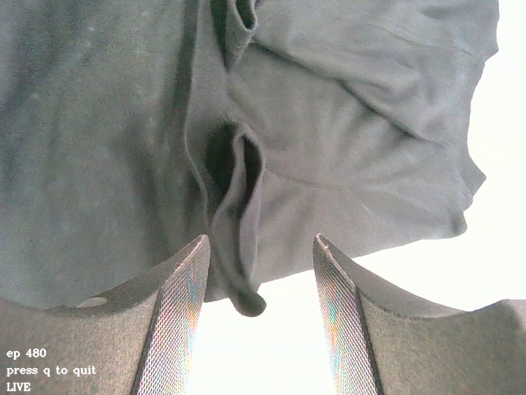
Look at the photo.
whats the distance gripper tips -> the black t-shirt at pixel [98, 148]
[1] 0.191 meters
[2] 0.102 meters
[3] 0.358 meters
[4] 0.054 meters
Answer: [2]
